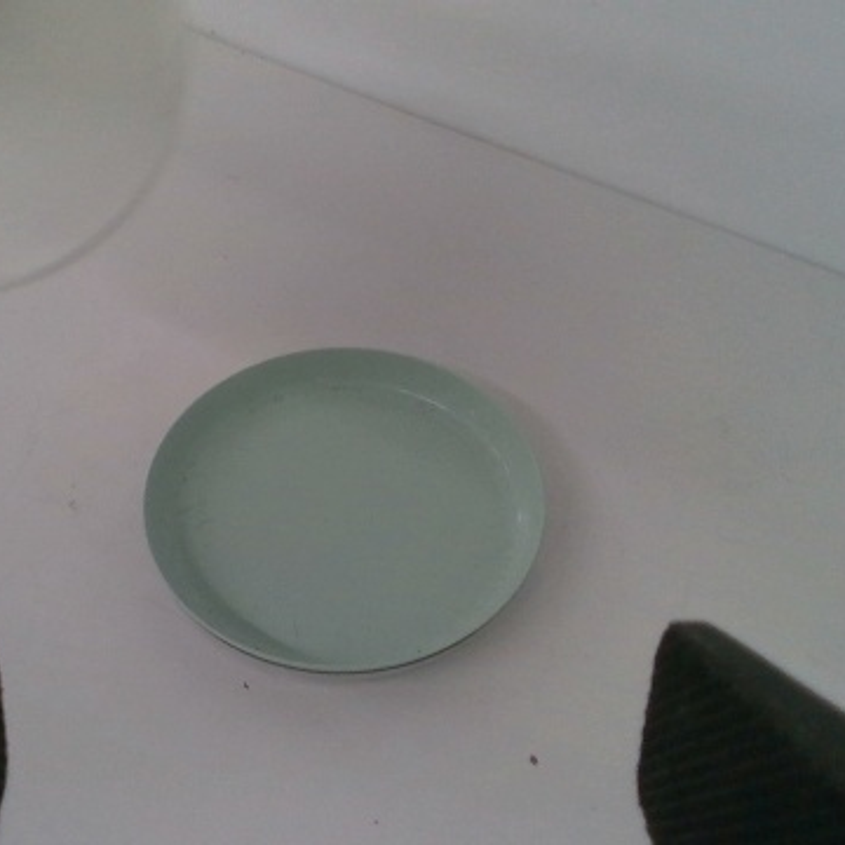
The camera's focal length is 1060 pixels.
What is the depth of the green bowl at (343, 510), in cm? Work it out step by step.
Real size ≈ 18.8 cm
Edges: (144, 510), (543, 510)
Size in the image = 543 - 144 = 399 px
Distance = focal length × real size / size in the image = 1060 × 18.8 / 399 = 49.9 cm
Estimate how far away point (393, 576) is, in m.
0.491
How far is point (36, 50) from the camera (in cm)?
45.7
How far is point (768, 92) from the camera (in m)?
0.547
